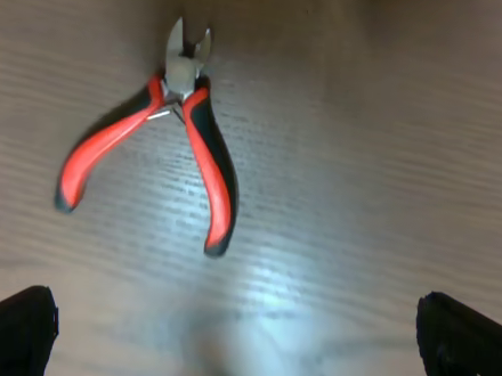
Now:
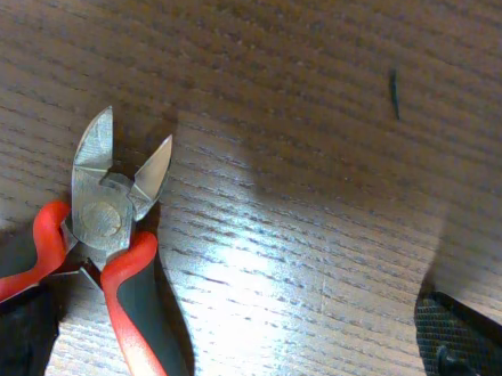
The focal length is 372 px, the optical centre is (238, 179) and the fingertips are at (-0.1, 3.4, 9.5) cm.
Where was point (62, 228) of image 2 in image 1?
[161, 84]
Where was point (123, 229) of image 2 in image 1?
[191, 81]
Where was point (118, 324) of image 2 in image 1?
[191, 132]
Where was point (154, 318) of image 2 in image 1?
[208, 132]
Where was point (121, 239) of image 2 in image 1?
[190, 85]
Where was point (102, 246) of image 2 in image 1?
[181, 91]
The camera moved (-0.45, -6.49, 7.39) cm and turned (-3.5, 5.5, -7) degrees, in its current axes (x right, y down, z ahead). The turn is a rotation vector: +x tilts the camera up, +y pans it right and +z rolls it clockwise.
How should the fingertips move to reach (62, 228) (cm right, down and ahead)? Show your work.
Match in image 1: (161, 84)
Lens distortion: small
Corrected for the turn = (161, 84) rotated by (3.5, -5.5, 7) degrees = (135, 45)
Disparity in y = 45 - 228 = -183 px
Pixels from centre = 45 - 179 = -134 px
Depth = (focal length * move down - pixels from centre * move ahead) / disparity = (372 * (-6.49) - (-134) * 7.39) / (-183) = (-2414.28 - (-990.26)) / (-183) = -1424.02 / (-183) = 7.8 cm
Right of the camera = (x - centre x) * depth / focal length = (62 - 238) * 7.8 / 372 = -3.7 cm
Down from the camera = (y - centre y) * depth / focal length = (228 - 179) * 7.8 / 372 = 1.0 cm
Offset = (right, down, depth) - fingertips = (-3.7, 1.0, 7.8) - (-0.1, 3.4, 9.5) = (-3.6, -2.4, -1.7) cm
Would the fingertips close on that exact spot? no
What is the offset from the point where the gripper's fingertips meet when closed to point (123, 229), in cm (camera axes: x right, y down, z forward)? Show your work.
Match in image 1: (191, 81)
Lens distortion: small
Corrected for the turn = (191, 81) rotated by (3.5, -5.5, 7) degrees = (167, 47)
Disparity in y = 47 - 229 = -182 px
Pixels from centre = 47 - 179 = -132 px
Depth = (focal length * move down - pixels from centre * move ahead) / disparity = (372 * (-6.49) - (-132) * 7.39) / (-182) = (-2414.28 - (-975.48)) / (-182) = -1438.8 / (-182) = 7.9 cm
Right of the camera = (x - centre x) * depth / focal length = (123 - 238) * 7.9 / 372 = -2.4 cm
Down from the camera = (y - centre y) * depth / focal length = (229 - 179) * 7.9 / 372 = 1.1 cm
Offset = (right, down, depth) - fingertips = (-2.4, 1.1, 7.9) - (-0.1, 3.4, 9.5) = (-2.3, -2.3, -1.6) cm
Would the fingertips close on that exact spot? no
